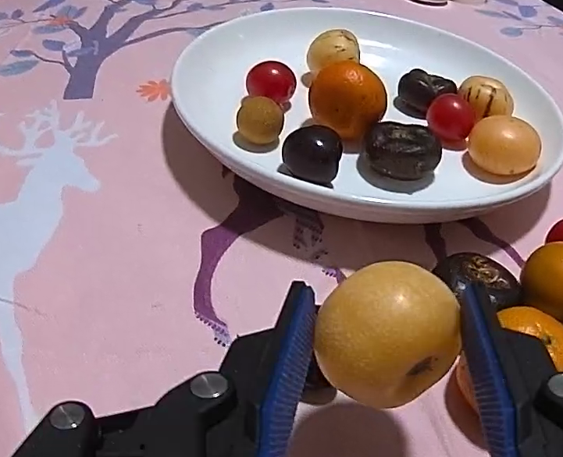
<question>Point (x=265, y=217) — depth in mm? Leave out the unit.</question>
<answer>242</answer>
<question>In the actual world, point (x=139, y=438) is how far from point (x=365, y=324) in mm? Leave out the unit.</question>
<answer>60</answer>
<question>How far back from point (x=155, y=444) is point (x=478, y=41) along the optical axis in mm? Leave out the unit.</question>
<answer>385</answer>
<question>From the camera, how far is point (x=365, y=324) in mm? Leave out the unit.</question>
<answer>113</answer>
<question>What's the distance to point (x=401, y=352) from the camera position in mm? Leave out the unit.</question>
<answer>112</answer>
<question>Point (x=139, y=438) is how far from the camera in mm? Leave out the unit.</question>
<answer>79</answer>
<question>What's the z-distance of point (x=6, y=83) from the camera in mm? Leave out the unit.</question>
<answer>325</answer>
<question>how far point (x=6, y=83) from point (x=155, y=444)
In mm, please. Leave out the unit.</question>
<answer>353</answer>
